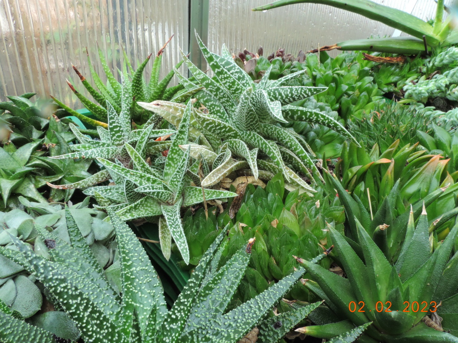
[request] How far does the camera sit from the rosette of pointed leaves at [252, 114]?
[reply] roughly 0.317 m
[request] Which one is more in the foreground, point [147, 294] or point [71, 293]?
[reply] point [71, 293]
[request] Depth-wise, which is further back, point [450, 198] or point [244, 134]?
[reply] point [244, 134]
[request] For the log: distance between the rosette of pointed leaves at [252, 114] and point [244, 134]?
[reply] roughly 0.027 m
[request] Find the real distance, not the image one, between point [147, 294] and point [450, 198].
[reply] roughly 0.230 m
